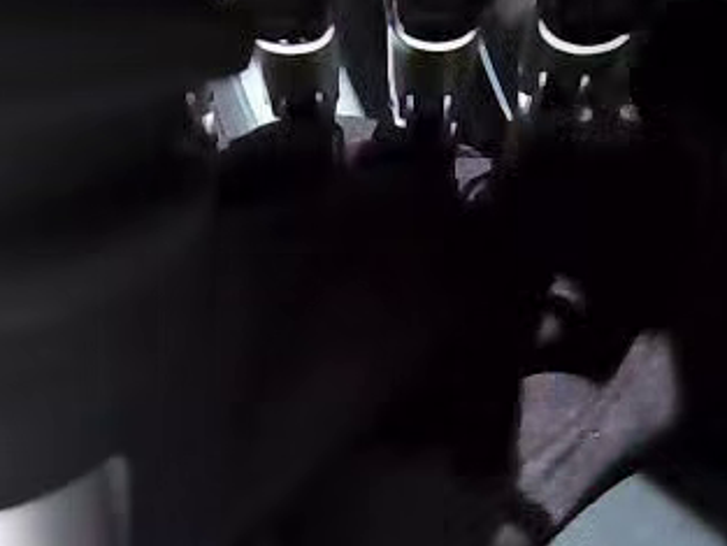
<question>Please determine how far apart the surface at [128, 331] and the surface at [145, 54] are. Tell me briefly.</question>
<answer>Straight line: 2 centimetres.</answer>
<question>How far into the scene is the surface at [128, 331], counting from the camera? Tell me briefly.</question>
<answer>I'd estimate 6 centimetres.</answer>
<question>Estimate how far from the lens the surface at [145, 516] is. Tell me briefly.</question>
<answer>Estimated at 8 centimetres.</answer>
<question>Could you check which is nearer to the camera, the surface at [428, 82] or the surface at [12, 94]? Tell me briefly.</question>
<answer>It's the surface at [12, 94].</answer>
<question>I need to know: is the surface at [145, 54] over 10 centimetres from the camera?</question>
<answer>No.</answer>
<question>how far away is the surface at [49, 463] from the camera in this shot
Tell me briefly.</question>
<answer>I'd estimate 6 centimetres.</answer>
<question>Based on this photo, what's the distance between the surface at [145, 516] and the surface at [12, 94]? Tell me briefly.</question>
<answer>roughly 5 centimetres</answer>
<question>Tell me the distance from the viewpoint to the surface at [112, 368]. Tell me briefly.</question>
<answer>6 centimetres, roughly.</answer>
